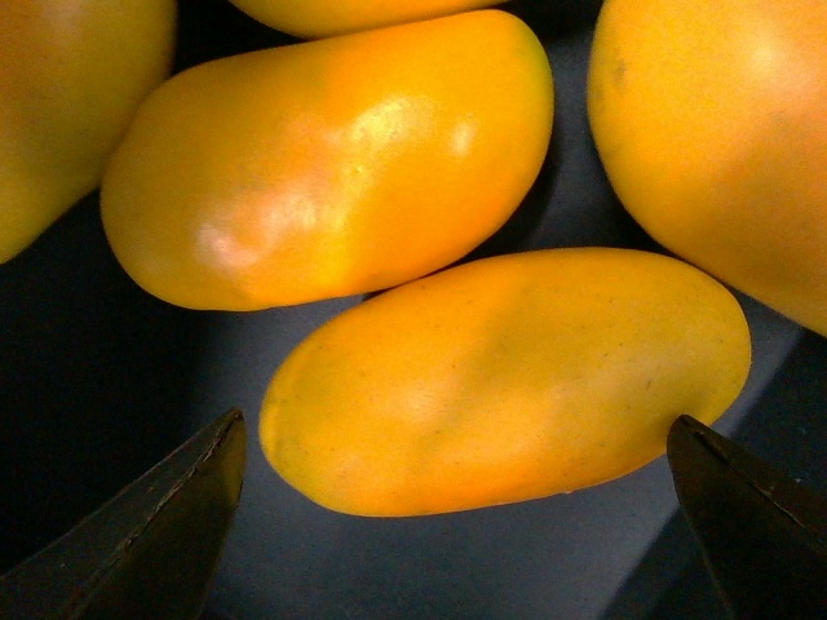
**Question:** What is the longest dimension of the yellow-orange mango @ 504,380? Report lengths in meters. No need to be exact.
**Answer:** 0.11 m.

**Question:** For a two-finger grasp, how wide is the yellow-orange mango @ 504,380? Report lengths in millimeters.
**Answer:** 52 mm.

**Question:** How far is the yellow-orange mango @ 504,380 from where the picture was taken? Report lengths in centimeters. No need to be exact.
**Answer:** 10 cm.

